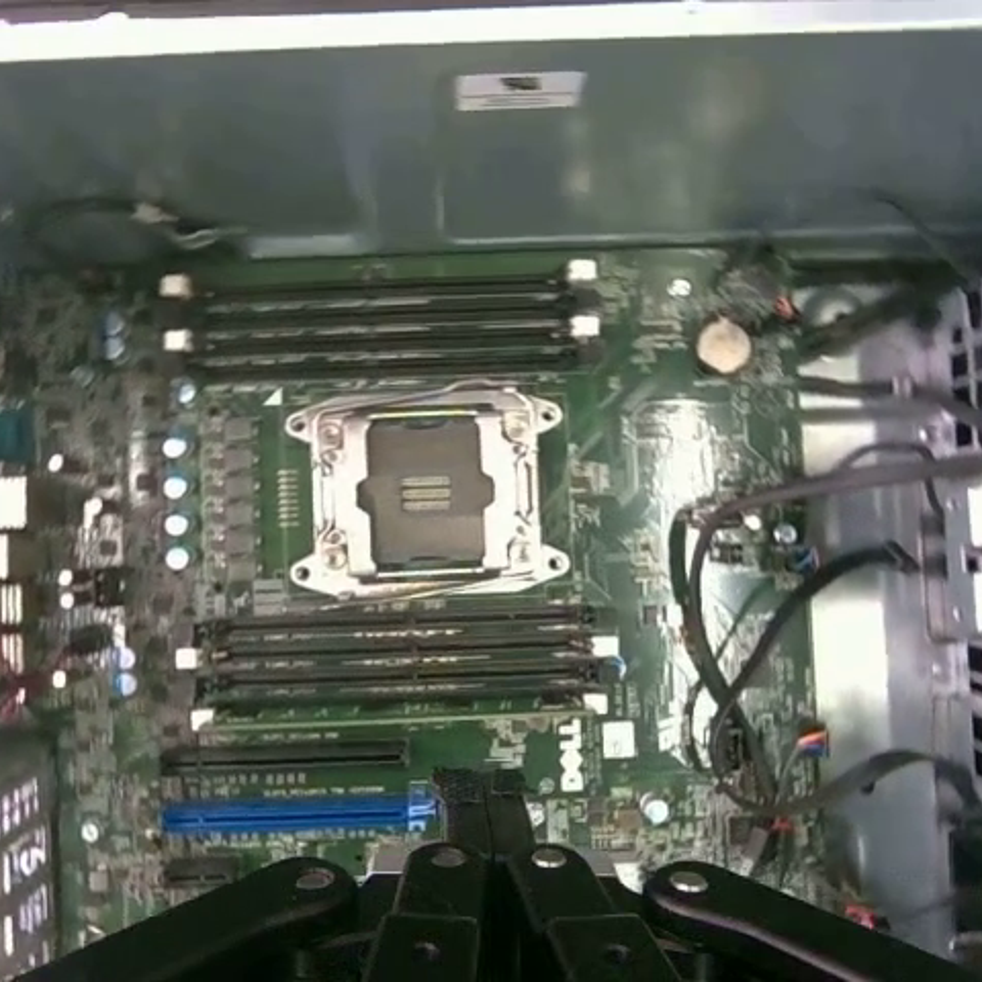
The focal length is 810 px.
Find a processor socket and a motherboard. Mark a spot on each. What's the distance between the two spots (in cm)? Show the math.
Processor socket: at (424, 479), depth ≈ 30.0 cm
Motherboard: at (350, 506), depth ≈ 29.5 cm
Gap in the image plane ≈ 2.9 cm
Depth gap = 30.0 − 29.5 = 0.5 cm
Straight-line distance = √(gap in the image plane² + depth gap²) = √(2.9² + 0.5²) = 2.9 cm
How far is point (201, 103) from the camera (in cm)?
18.6
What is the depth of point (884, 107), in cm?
19.6
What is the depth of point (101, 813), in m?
0.299
